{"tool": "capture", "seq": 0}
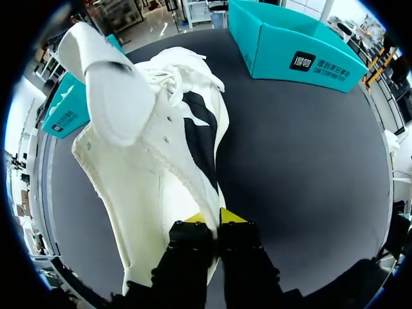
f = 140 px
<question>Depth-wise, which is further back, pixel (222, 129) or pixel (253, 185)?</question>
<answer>Pixel (253, 185).</answer>
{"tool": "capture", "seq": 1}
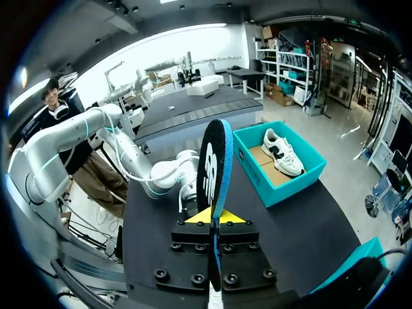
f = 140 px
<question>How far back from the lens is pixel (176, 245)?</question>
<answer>About 6.7cm.</answer>
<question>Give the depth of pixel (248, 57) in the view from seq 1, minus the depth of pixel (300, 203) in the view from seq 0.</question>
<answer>332.4cm.</answer>
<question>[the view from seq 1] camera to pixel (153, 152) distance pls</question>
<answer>About 88.2cm.</answer>
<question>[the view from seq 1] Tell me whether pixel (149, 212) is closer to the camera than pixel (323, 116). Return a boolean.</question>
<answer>True</answer>
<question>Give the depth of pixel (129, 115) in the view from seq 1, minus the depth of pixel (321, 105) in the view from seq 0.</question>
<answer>195.3cm.</answer>
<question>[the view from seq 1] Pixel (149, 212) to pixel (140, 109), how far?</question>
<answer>About 249.2cm.</answer>
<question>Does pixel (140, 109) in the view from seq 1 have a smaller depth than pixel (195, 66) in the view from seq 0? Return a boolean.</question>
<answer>False</answer>
